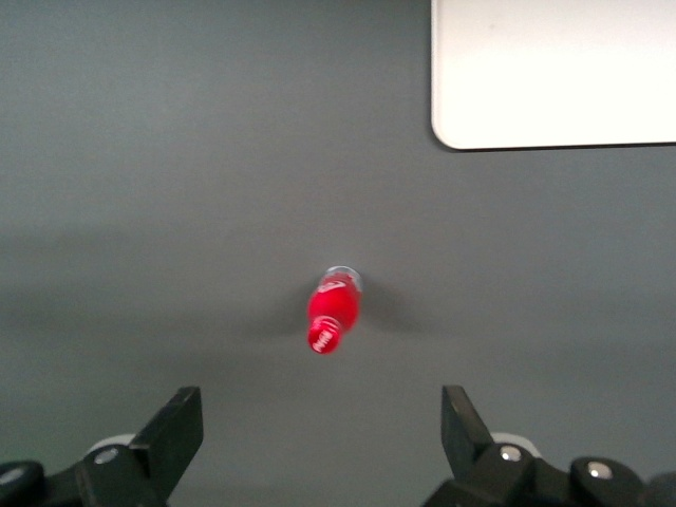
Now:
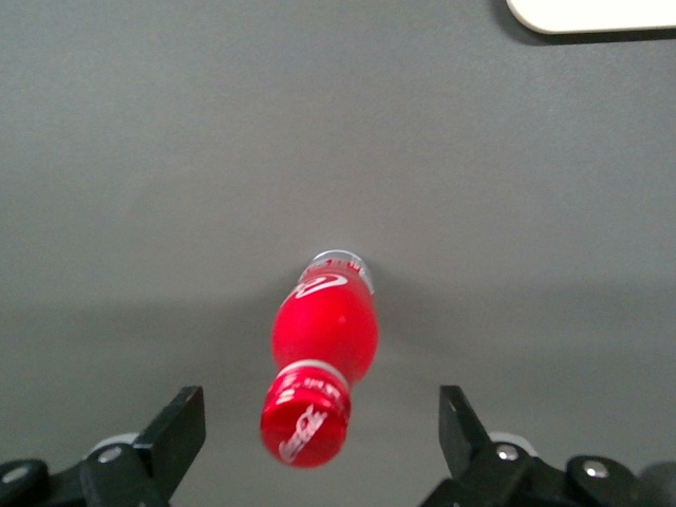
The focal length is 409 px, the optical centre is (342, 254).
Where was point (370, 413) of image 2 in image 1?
[362, 365]
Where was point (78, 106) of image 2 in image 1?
[196, 185]
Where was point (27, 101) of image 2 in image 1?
[169, 183]
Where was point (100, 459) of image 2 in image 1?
on the gripper
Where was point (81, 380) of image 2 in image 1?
[191, 342]
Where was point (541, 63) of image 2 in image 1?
[460, 162]
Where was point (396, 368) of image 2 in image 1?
[377, 338]
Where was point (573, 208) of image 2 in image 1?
[481, 245]
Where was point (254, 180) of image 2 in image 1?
[295, 227]
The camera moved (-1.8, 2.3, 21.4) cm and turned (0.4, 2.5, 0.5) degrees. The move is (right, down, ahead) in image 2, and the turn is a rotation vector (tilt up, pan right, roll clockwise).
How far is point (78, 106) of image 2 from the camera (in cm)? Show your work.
Match in image 1: (196, 185)
Lens distortion: small
Corrected for the turn = (196, 185) rotated by (-0.4, -2.5, -0.5) degrees = (175, 188)
Parallax in x = 175 - 78 = 97 px
Pixels from centre = 175 - 342 = -167 px
Depth = (focal length × move right - pixels from centre × move ahead) / parallax = (409 × (-1.8) - (-167) × 21.4) / 97 = (-736.2 - (-3573.8)) / 97 = 2837.6 / 97 = 29.3 cm
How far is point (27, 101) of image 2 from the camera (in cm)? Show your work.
Match in image 1: (169, 183)
Lens distortion: small
Corrected for the turn = (169, 183) rotated by (-0.4, -2.5, -0.5) degrees = (147, 186)
Parallax in x = 147 - 27 = 120 px
Pixels from centre = 147 - 342 = -195 px
Depth = (focal length × move right - pixels from centre × move ahead) / parallax = (409 × (-1.8) - (-195) × 21.4) / 120 = (-736.2 - (-4173)) / 120 = 3436.8 / 120 = 28.6 cm
